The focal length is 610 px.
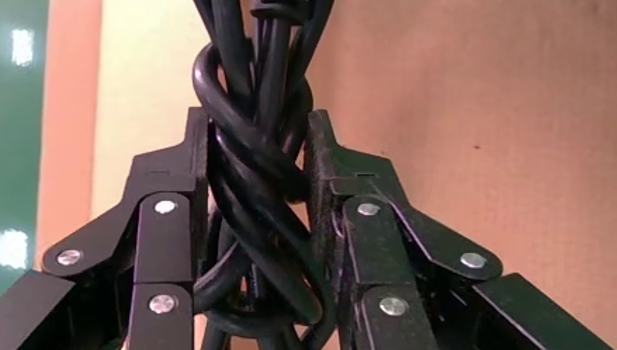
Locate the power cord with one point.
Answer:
(259,63)

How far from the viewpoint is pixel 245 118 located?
14.4 centimetres

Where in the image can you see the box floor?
(541, 93)

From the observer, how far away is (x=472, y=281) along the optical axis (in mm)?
111

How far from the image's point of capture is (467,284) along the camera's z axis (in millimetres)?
112

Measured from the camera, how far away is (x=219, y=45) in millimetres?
146

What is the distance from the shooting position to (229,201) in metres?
0.148

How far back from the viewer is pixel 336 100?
12.04 inches
